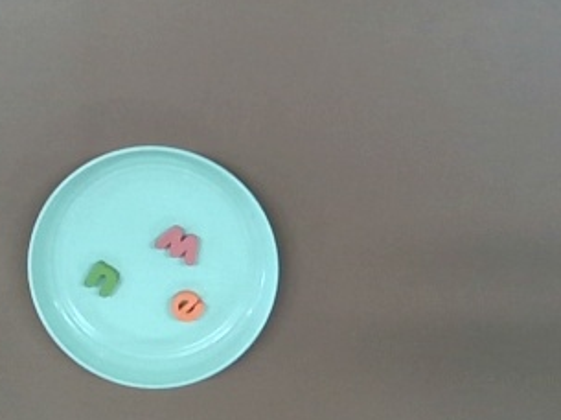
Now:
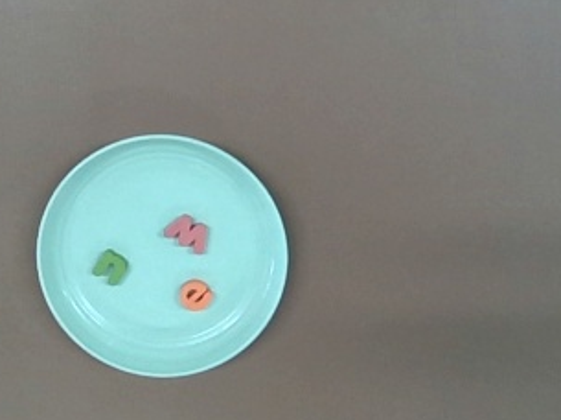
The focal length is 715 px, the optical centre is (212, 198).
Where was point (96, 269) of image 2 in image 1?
[87, 281]
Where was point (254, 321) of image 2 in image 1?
[246, 332]
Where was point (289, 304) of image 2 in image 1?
[281, 315]
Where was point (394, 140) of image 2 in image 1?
[384, 150]
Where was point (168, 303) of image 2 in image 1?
[159, 314]
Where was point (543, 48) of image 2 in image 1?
[532, 58]
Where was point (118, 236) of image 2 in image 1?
[109, 248]
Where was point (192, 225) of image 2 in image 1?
[183, 236]
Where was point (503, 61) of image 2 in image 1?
[492, 71]
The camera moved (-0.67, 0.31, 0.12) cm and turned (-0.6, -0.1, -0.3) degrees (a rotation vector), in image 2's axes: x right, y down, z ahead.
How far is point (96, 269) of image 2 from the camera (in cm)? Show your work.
Same point in image 1: (87, 281)
Lens distortion: small
Corrected for the turn = (87, 281) rotated by (0.6, 0.1, 0.3) degrees = (88, 273)
Disparity in x = 88 - 96 = -8 px, too small to triangulate
Depth: about 58.4 cm
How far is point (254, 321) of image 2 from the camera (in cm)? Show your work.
Same point in image 1: (246, 332)
Lens distortion: small
Corrected for the turn = (246, 332) rotated by (0.6, 0.1, 0.3) degrees = (247, 324)
Disparity in x = 247 - 254 = -7 px, too small to triangulate
Depth: about 57.6 cm
